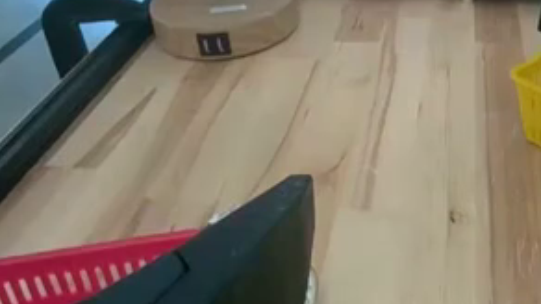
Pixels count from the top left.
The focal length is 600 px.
> Of the spot at (471, 139) and the spot at (147, 71), is the latter farther from the camera? Yes or no?
yes
> closer one? the spot at (495, 28) / the spot at (477, 215)
the spot at (477, 215)
> Guess how far the spot at (356, 240) is from the lens. Roughly is fine. Spell it out.
thirty-seven centimetres
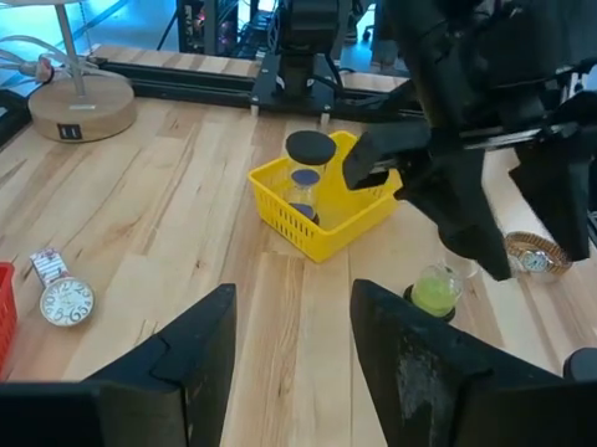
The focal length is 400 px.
> Of the spot at (571, 276) and the spot at (304, 54), is the latter farther from the camera? Yes or no?
yes
> closer one? the spot at (95, 152) / the spot at (149, 225)
the spot at (149, 225)
> Guess how far the spot at (208, 266) is from the lens. Roughly is fine. Spell it out.
thirty-eight centimetres
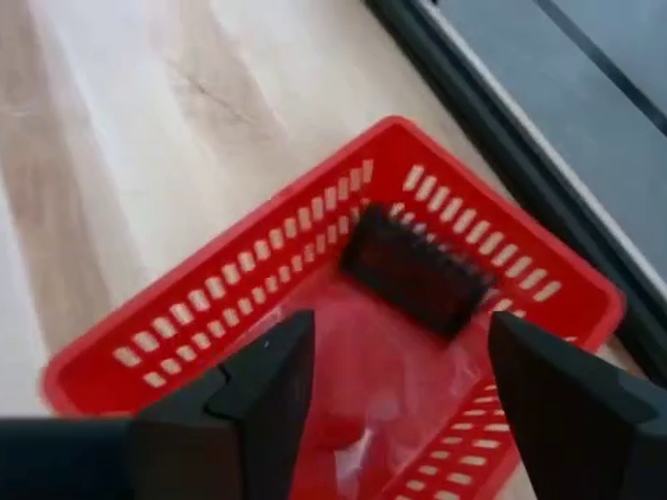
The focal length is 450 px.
> Of the spot at (192, 327) and the red basket near (331, 313), is the latter farther from the camera? Yes or no?
yes
> closer one? the spot at (25, 407) / the spot at (295, 435)
the spot at (295, 435)
> Guess how far the spot at (111, 214) is from the lens. Roughly is fine. Spell it out.
twenty-two centimetres
